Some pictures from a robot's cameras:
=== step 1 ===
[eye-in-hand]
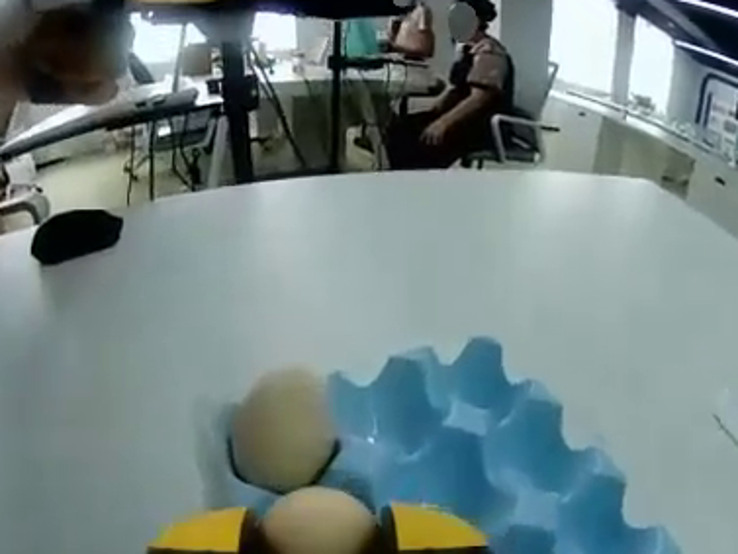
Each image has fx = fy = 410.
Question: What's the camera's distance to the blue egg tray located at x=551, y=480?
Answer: ~0.144 m

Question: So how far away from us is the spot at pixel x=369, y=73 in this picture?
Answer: ~1.661 m

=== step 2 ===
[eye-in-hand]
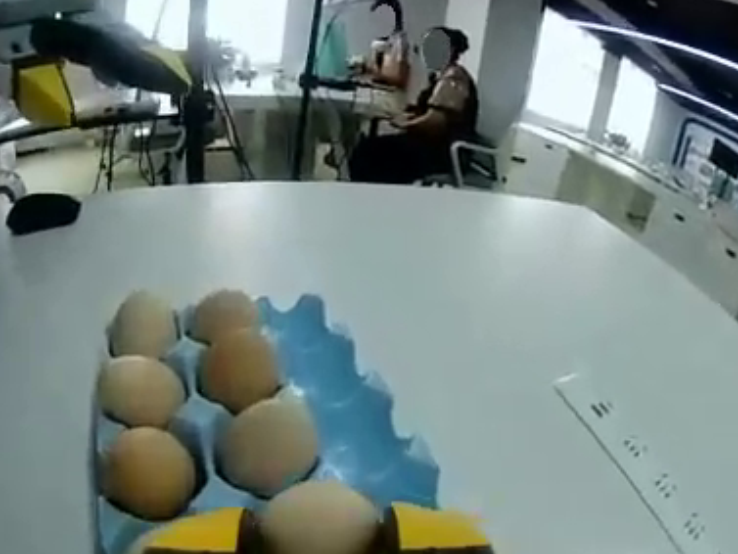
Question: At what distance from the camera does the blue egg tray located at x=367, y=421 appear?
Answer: ~0.196 m

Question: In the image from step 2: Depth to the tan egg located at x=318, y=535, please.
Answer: ~0.090 m

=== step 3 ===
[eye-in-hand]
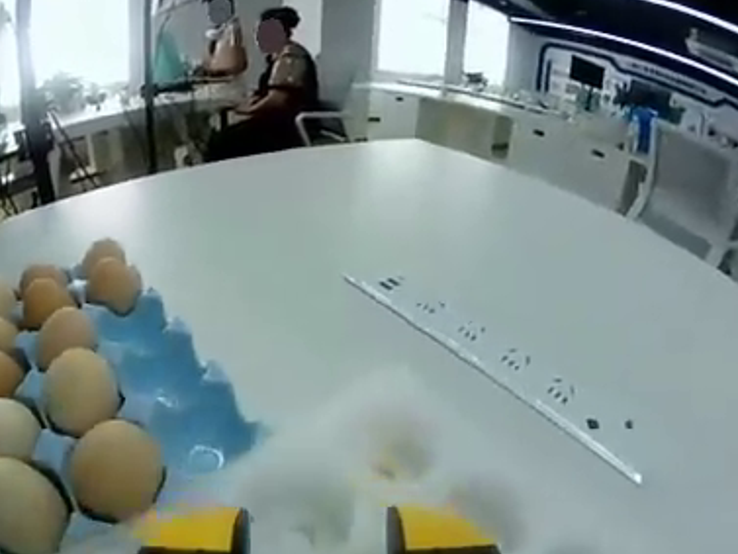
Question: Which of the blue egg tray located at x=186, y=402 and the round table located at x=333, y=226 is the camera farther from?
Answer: the round table

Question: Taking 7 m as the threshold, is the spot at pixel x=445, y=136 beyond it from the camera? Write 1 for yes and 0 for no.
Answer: 0

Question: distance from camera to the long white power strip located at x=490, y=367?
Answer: ~0.268 m

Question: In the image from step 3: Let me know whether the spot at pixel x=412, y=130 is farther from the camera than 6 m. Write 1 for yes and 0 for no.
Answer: 0

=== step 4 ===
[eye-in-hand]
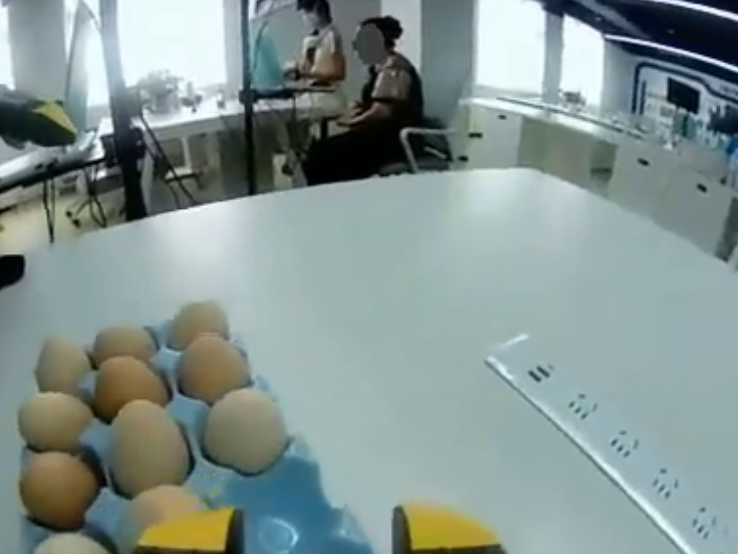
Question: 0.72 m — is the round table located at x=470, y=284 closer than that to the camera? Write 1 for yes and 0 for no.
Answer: 1

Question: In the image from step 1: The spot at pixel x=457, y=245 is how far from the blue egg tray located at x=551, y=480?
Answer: ~0.244 m

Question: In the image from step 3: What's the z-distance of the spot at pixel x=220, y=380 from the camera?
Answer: ~0.187 m

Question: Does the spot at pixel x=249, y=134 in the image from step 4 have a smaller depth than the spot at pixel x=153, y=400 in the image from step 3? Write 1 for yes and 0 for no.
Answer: 0

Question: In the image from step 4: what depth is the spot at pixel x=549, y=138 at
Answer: ~2.801 m

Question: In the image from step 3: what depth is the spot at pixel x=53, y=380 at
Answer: ~0.147 m

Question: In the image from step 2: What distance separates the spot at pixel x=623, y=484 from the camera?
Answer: ~0.210 m

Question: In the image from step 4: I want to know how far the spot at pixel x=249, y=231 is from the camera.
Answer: ~0.479 m

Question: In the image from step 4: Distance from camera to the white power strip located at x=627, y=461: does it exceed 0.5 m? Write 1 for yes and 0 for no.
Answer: 0

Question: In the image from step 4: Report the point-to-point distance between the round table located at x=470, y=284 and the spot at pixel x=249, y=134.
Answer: ~1.531 m

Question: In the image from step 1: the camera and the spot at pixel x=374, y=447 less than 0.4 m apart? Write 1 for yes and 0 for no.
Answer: 1

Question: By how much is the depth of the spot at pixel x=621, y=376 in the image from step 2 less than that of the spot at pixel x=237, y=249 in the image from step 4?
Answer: 0.114 m

